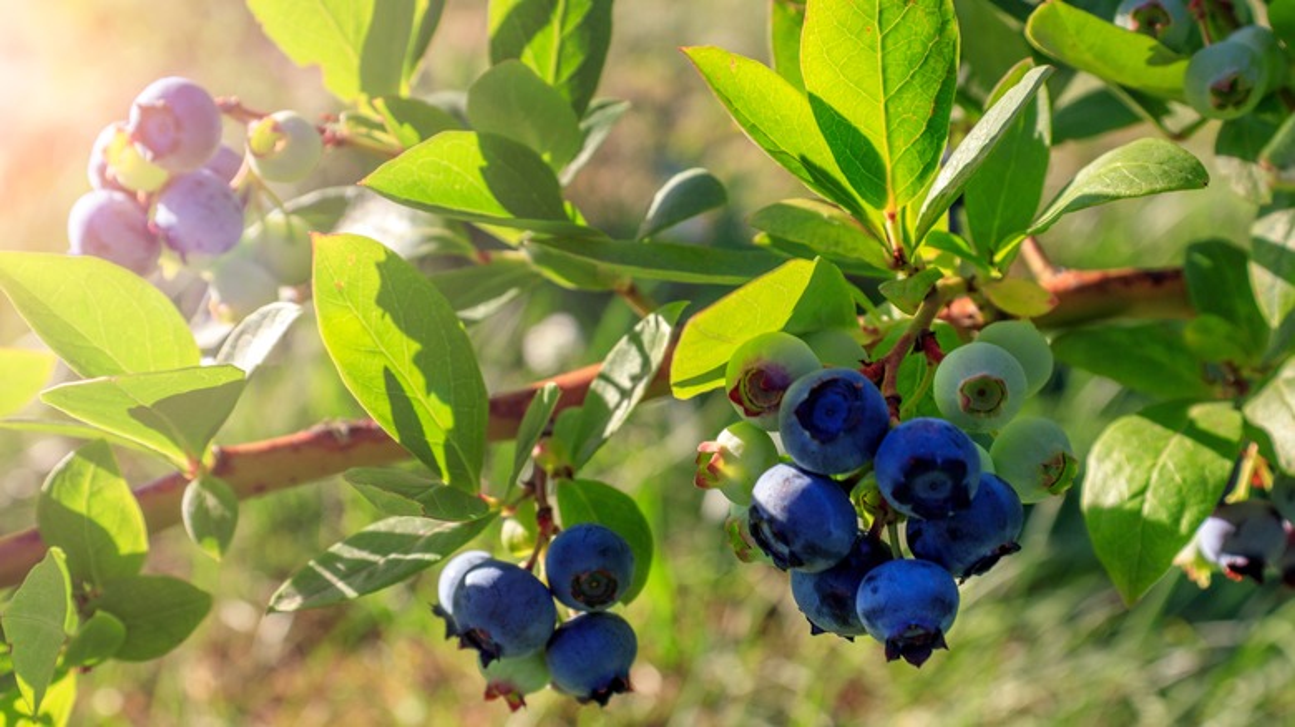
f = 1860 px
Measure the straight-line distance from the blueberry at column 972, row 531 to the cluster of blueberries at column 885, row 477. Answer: ~16 millimetres
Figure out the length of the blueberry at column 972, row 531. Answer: ~15 millimetres
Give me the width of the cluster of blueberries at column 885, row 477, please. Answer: ~48 millimetres
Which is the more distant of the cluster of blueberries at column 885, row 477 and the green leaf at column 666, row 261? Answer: The green leaf
